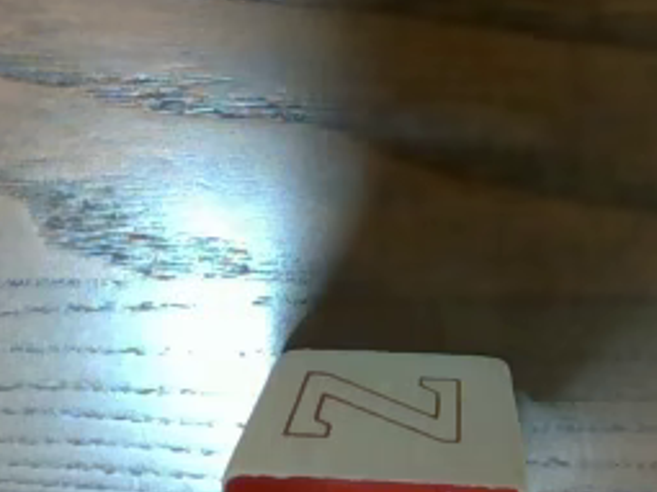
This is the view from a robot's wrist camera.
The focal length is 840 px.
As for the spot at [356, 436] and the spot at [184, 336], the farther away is the spot at [184, 336].
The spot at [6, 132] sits 10.1 cm from the camera.
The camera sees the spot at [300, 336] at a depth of 10.8 cm.
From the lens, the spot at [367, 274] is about 10.3 cm away.
